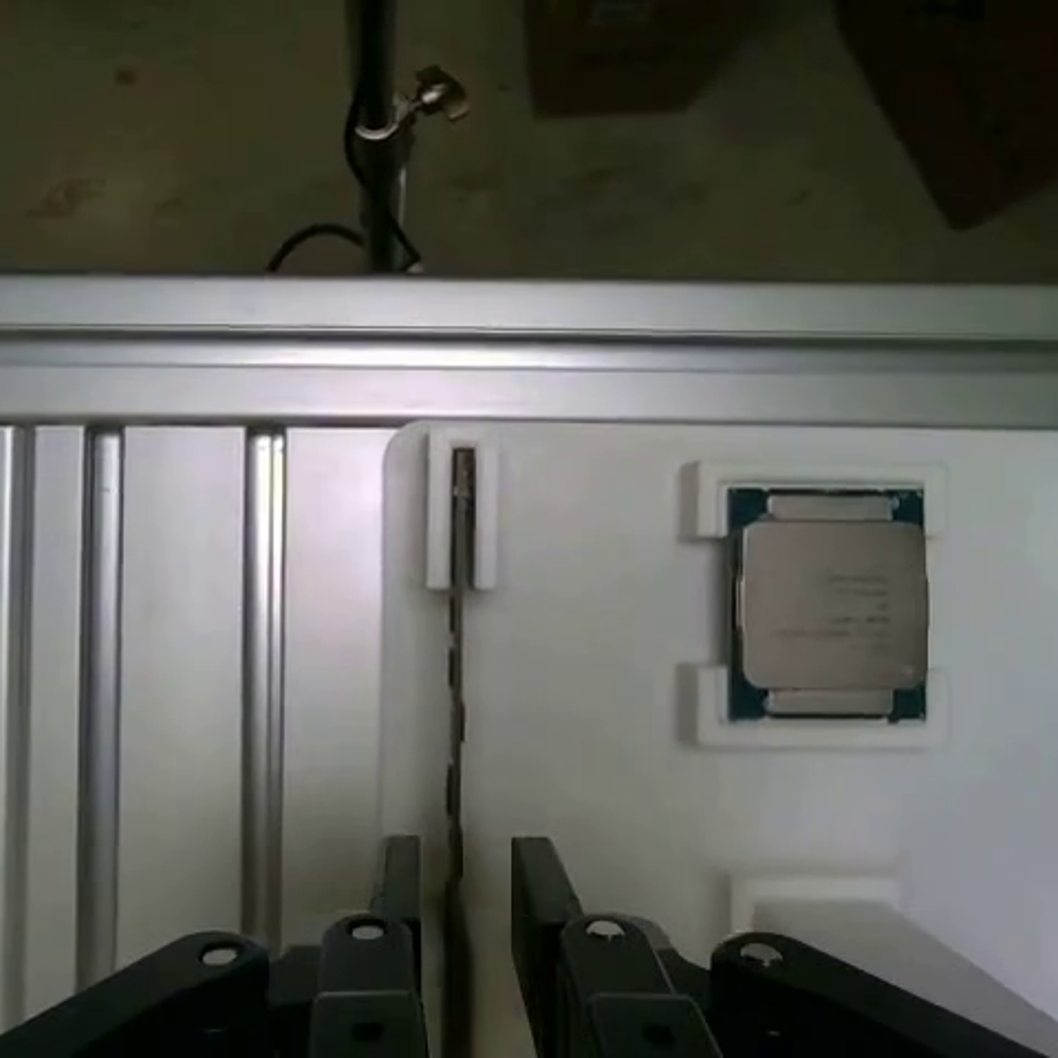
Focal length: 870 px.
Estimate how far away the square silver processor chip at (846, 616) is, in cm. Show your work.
Real size ≈ 4.3 cm
Opposite edges: (737, 616), (926, 616)
Apparent size = 926 − 737 = 189 px
Depth = focal length × real size / apparent size = 870 × 4.3 / 189 = 19.8 cm
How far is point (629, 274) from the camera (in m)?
1.09
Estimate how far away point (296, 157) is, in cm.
108.9
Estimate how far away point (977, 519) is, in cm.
20.8
